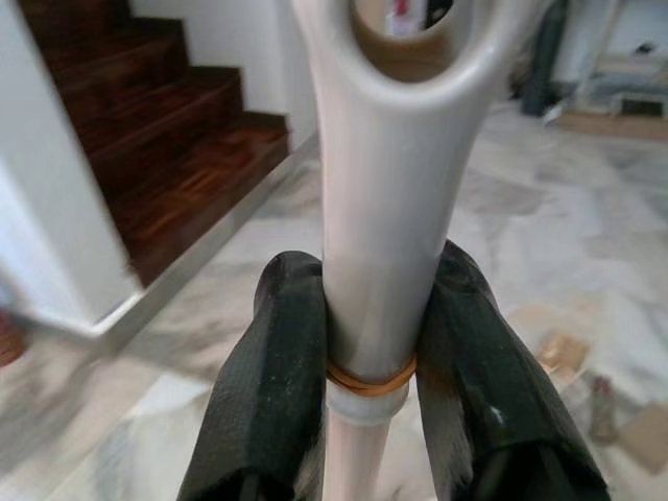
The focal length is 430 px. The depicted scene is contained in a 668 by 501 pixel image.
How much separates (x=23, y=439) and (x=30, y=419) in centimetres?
4.5

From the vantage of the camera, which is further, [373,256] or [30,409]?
[30,409]

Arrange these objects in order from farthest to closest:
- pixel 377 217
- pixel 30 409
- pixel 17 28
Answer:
1. pixel 30 409
2. pixel 17 28
3. pixel 377 217

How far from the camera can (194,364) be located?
0.997m

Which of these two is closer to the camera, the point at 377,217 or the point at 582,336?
the point at 377,217

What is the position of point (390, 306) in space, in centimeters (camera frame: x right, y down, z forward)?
(0.9, 1.0, 7.4)

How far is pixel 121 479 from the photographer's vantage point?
0.812m

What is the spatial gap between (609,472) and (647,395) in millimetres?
218

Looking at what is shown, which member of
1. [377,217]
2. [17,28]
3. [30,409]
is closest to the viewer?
[377,217]

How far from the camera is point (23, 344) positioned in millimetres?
1053

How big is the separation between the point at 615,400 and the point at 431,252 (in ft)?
3.464

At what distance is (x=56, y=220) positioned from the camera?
2.825 ft

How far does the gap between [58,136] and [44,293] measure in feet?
1.226

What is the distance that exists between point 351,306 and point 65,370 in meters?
1.165

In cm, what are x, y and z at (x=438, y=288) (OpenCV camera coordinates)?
(2.0, 0.8, 8.5)

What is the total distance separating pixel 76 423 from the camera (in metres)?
0.898

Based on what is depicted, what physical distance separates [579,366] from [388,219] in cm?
108.3

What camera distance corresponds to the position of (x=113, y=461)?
83.5 cm

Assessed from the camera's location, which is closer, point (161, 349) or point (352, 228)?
point (352, 228)

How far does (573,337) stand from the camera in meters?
1.026

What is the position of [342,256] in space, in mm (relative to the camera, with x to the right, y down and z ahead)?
(1, 1, 73)

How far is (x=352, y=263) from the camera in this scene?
0.236 ft

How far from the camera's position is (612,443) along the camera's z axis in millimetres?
832
